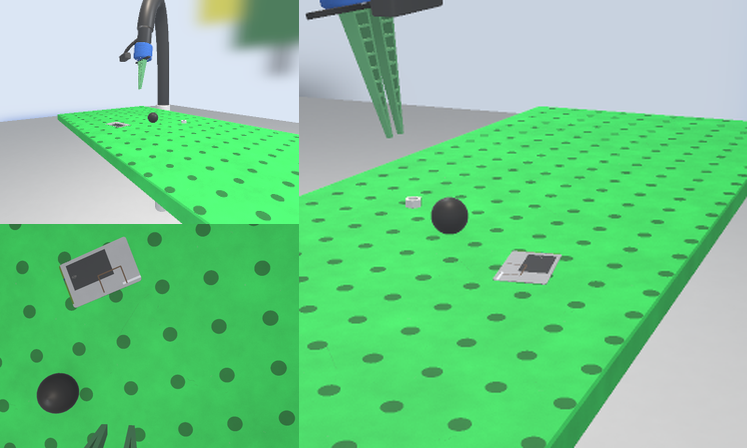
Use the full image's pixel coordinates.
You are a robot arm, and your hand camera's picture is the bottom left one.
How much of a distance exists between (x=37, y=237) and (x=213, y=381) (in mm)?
265

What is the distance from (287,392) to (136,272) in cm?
20.9

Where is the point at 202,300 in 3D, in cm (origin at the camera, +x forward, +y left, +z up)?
(24.6, -5.8, 3.9)

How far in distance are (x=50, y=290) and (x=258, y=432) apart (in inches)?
11.18

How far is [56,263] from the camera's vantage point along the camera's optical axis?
26.4 cm

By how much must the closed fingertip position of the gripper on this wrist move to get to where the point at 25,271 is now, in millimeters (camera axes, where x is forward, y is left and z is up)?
(146, 132, 129)

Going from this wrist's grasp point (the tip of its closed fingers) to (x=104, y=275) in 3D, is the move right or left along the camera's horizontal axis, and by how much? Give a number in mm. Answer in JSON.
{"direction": "left", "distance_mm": 34}

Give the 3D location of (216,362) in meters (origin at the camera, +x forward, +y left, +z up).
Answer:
(0.245, -0.074, -0.029)

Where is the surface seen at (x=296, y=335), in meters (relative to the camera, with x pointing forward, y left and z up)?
(0.236, -0.155, 0.001)

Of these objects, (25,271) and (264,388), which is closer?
(264,388)

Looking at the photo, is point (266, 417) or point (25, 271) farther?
point (25, 271)

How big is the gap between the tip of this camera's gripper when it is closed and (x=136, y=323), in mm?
147

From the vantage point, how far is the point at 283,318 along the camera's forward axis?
23.7 centimetres

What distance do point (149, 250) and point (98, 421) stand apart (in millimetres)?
205

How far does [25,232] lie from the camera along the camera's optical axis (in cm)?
26.8

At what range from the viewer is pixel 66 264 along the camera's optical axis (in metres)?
0.262

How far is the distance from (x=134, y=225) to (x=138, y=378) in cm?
17.4

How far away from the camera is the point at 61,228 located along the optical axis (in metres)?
0.263

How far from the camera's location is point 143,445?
0.256m

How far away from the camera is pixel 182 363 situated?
24.9 cm

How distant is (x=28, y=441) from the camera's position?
0.892 feet

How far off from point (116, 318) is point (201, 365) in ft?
0.360

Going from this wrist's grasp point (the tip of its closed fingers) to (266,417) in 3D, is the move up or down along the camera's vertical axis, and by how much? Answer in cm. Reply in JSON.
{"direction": "down", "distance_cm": 3.5}

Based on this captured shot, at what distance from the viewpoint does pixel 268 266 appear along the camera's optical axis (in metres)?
0.238
